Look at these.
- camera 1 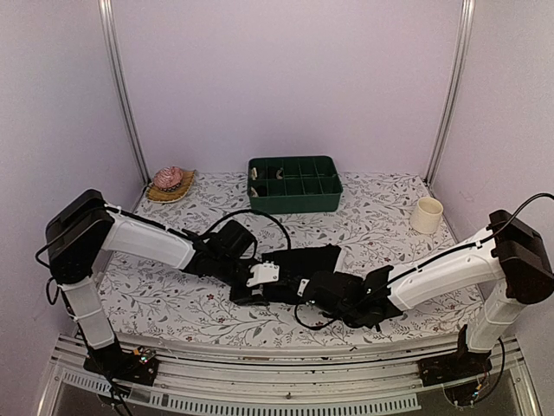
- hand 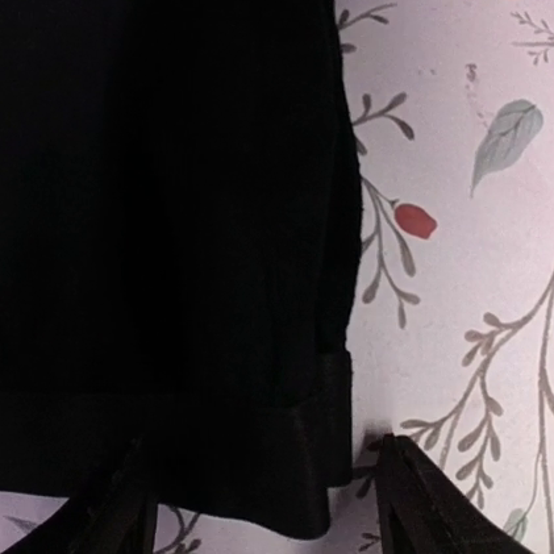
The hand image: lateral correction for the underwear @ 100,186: 44 mm to the left
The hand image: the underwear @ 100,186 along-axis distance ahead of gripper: 42 mm
